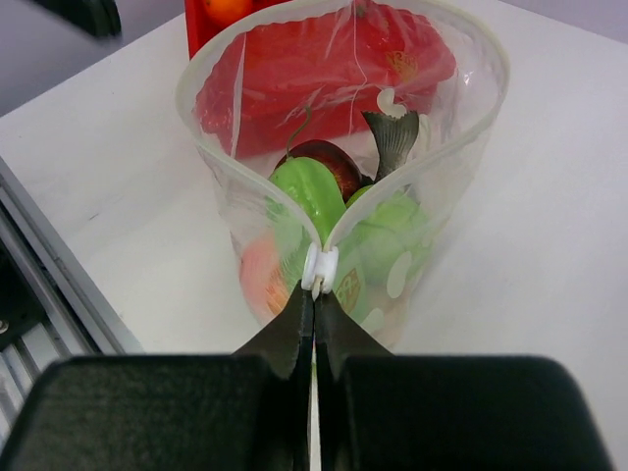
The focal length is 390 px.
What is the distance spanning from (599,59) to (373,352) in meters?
0.622

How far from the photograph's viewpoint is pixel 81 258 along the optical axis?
0.427 meters

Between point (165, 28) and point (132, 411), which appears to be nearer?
point (132, 411)

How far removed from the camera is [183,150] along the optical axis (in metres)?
0.496

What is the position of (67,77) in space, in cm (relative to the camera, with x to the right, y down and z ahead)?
(-42.1, -27.3, 63.8)

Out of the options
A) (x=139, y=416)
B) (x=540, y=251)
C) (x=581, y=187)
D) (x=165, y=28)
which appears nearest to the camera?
(x=139, y=416)

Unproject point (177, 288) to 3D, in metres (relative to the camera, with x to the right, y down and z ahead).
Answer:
(-0.146, 0.051, 0.396)

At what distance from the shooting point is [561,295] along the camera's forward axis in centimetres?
35.3

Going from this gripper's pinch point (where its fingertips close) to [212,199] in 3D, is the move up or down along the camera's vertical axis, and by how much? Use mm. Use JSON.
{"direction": "up", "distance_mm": 66}

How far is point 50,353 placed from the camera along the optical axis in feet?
1.227

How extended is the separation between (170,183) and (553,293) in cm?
43.4

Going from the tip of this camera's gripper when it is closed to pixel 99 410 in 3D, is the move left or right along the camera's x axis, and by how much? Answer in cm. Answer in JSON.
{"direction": "left", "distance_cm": 1.6}

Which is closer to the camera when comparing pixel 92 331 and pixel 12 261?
pixel 92 331

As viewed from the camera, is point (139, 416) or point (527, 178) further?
point (527, 178)

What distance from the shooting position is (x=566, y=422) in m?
0.030

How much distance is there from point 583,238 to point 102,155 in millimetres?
578

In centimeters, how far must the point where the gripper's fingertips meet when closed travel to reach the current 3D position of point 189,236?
31.2

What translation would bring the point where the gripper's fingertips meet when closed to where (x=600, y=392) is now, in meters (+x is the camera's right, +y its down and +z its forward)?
(0.232, 0.105, 0.161)

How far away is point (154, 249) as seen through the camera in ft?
1.388

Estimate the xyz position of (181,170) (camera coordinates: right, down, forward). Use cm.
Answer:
(-17.1, -8.7, 47.9)

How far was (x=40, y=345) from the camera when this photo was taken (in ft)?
1.243

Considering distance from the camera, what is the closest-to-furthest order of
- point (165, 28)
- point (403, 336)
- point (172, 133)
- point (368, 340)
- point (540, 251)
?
1. point (368, 340)
2. point (403, 336)
3. point (540, 251)
4. point (172, 133)
5. point (165, 28)

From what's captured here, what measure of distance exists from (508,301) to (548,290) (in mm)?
39

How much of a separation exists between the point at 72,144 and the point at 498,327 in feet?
1.879

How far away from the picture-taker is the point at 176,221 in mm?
440

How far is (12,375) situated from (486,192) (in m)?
0.514

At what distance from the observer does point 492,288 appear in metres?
0.363
